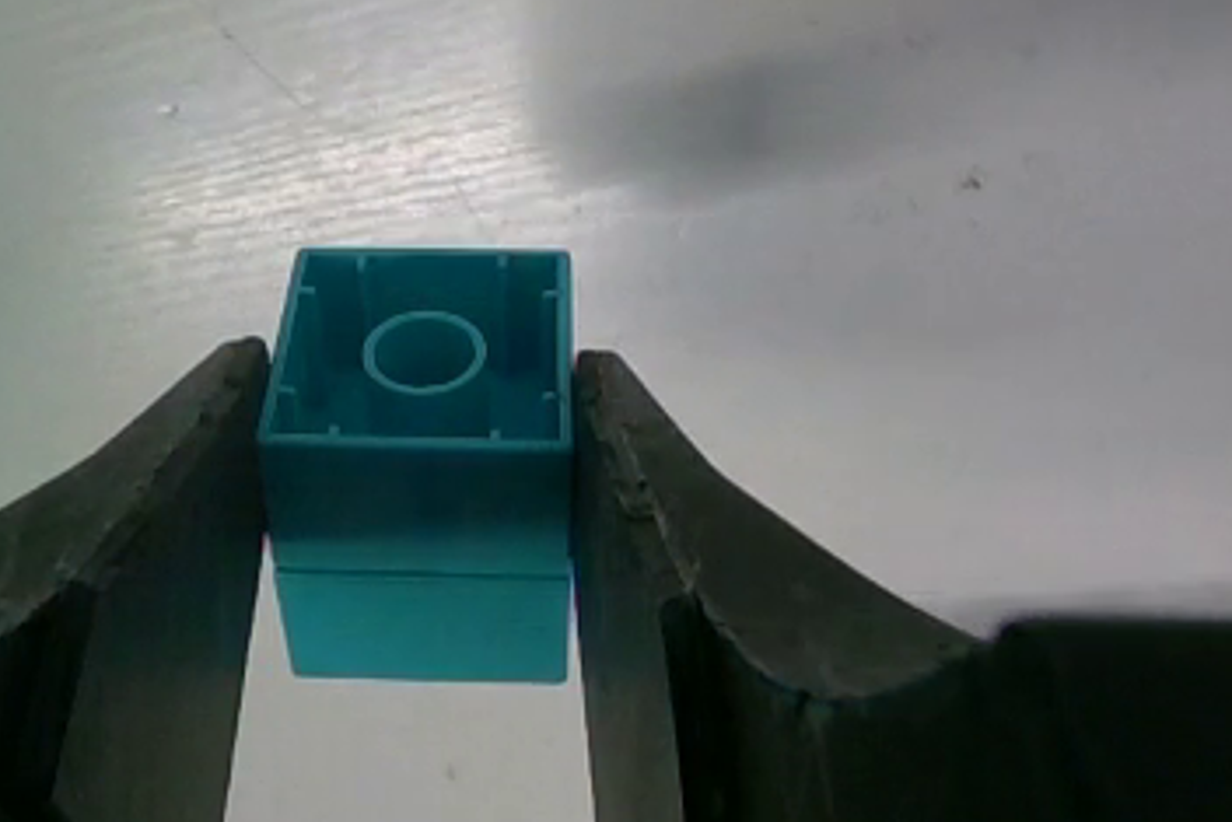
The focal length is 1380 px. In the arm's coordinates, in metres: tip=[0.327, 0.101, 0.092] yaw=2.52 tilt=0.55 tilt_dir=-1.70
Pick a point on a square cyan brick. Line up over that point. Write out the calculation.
Square cyan brick: pixel (425, 372)
Spot straight below the gripper: (419, 380)
Offset right in the image ≈ -0.001 m
Offset up in the image ≈ -0.001 m
Image right, in the arm's axes = (cos(yaw), sin(yaw)) = (cos(2.52), sin(2.52)) = (-0.813, 0.582)
Image up, in the arm's axes = (-sin(yaw), cos(yaw)) = (-0.582, -0.813)
Move = offset right × image right + offset up × image up = -0.001 × (-0.813, 0.582) + (-0.001) × (-0.582, -0.813) = (0.001, 0.000) m
Goal = tip + move = (0.327, 0.101) + (0.001, 0.000) = (0.328, 0.101) m
Length of the move = √(0.001² + 0.000²) = 0.001 m
Lined up before the move (within 0.02 m)? 0.001 < 0.02, so yes
